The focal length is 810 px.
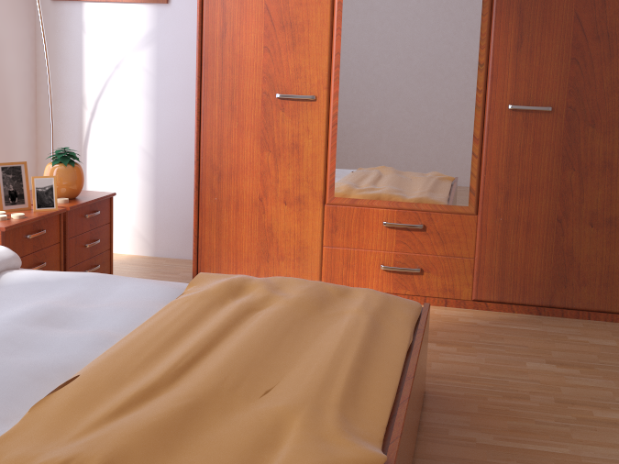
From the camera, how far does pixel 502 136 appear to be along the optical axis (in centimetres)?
346

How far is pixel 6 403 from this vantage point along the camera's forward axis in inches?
69.1

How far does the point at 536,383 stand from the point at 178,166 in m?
2.26

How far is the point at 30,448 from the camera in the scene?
4.87ft

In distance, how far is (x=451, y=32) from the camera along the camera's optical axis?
342 cm

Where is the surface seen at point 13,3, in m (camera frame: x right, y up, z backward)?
(-1.49, 1.15, -4.07)

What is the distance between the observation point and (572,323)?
3481mm

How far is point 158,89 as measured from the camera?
422 cm

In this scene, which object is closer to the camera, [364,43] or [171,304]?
[171,304]

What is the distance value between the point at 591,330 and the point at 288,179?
1.46 m

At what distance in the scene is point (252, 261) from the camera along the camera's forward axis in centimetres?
380

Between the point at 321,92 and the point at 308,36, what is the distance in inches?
9.9

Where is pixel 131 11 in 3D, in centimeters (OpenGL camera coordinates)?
(-92, 114, -417)

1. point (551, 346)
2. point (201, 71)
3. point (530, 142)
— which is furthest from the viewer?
point (201, 71)

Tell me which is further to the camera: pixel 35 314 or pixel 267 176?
pixel 267 176

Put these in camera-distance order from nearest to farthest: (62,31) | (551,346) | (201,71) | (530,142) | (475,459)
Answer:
(475,459) < (551,346) < (530,142) < (201,71) < (62,31)

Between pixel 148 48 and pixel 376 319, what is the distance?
244cm

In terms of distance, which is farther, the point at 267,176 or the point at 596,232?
the point at 267,176

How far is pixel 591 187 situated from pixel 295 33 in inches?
56.9

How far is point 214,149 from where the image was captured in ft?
12.3

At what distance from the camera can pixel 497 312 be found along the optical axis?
142 inches

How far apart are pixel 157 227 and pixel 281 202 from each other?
3.11ft

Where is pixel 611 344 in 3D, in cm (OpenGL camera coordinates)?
(120, -44, -322)
